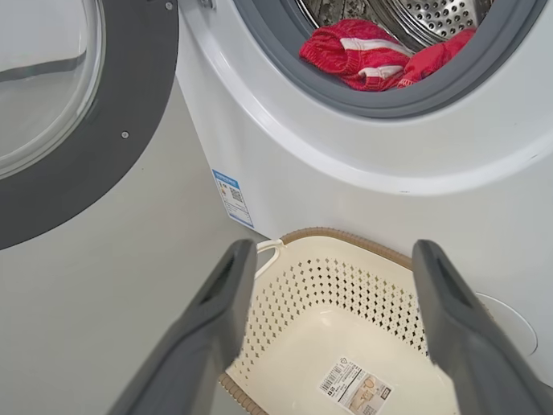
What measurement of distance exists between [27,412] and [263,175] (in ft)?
1.39

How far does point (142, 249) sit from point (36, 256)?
211 mm

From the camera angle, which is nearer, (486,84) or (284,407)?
(486,84)

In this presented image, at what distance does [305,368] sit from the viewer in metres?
0.50

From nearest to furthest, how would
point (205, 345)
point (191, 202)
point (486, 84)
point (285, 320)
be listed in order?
1. point (205, 345)
2. point (486, 84)
3. point (285, 320)
4. point (191, 202)

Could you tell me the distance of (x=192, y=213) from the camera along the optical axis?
2.517ft

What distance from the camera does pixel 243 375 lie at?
481mm

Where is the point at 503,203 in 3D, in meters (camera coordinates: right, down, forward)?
(0.189, -0.003, 0.309)

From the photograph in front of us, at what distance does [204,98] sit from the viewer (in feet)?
1.76

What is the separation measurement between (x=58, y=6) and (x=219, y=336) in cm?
41.9

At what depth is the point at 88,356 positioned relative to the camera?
577 millimetres

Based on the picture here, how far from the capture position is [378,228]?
0.45 m

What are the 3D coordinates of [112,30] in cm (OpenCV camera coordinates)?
(-16.2, -17.4, 39.1)

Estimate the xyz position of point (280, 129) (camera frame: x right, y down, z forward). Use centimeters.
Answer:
(0.4, -9.5, 47.8)

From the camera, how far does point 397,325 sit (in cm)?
48.2

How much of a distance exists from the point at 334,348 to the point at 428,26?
0.51 meters

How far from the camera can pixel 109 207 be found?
2.717 feet

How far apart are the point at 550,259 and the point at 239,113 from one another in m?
0.38

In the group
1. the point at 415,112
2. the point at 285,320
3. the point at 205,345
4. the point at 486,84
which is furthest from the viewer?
the point at 285,320

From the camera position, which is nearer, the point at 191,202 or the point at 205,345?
the point at 205,345

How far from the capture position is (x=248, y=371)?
492 mm

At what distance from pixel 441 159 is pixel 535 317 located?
180mm

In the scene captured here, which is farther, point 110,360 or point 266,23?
point 110,360
